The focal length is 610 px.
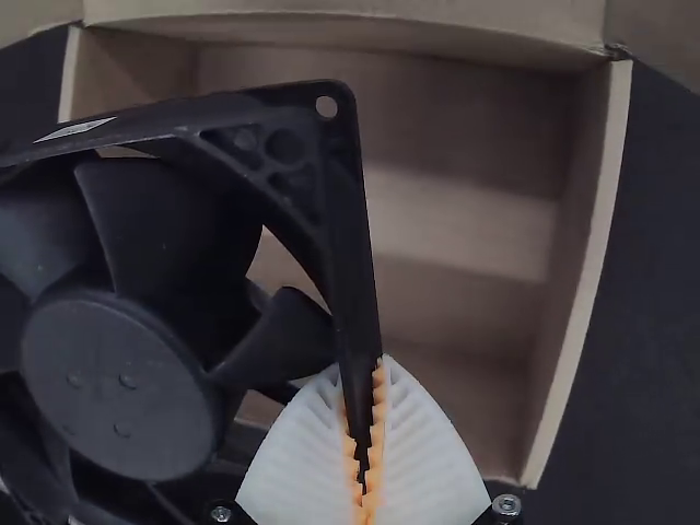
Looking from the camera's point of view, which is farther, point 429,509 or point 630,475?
point 630,475

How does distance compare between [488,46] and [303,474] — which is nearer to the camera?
[303,474]

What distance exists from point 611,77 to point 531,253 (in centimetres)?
11.1

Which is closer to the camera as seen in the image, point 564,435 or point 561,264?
point 561,264

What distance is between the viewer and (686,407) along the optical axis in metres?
0.24

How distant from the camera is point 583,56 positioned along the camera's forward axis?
0.474 feet

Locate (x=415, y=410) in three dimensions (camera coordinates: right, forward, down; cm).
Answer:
(1.2, 12.3, 2.8)

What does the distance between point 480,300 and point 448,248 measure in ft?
0.08

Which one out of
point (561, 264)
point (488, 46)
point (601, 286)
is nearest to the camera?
point (488, 46)

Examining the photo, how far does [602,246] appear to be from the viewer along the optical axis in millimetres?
147

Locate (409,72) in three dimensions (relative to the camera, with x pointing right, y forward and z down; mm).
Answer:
(21, 235, -83)

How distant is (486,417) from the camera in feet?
0.69

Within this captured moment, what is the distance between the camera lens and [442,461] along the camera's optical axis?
4.41 inches

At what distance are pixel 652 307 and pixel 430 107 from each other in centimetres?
12.8

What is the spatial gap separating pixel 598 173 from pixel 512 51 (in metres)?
0.05

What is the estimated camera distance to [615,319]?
0.24 metres

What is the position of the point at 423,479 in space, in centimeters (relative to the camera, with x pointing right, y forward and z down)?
(1.2, 10.9, 3.9)

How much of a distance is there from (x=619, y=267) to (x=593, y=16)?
130 millimetres

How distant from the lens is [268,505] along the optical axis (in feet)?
0.34

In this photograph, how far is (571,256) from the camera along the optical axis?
17.5 centimetres

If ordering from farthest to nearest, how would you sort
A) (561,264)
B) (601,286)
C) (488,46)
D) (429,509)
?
1. (601,286)
2. (561,264)
3. (488,46)
4. (429,509)

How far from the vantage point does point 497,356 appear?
252mm
